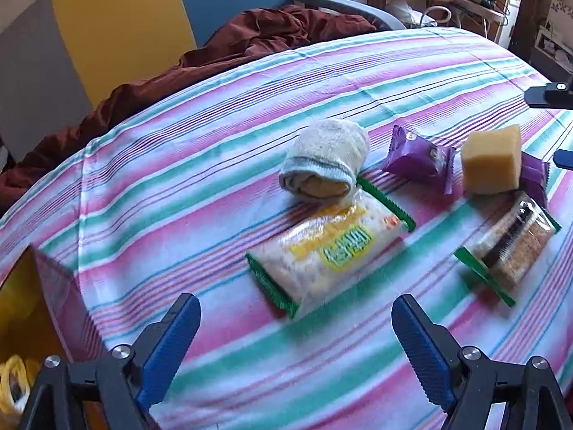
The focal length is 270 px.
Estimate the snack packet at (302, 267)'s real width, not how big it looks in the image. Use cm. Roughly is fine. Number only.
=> 5
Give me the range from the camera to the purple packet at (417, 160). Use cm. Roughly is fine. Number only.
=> 20
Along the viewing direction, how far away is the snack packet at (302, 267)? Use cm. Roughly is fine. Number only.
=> 16
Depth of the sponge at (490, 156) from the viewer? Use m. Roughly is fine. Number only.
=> 0.17
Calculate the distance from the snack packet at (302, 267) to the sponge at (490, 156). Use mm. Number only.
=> 176
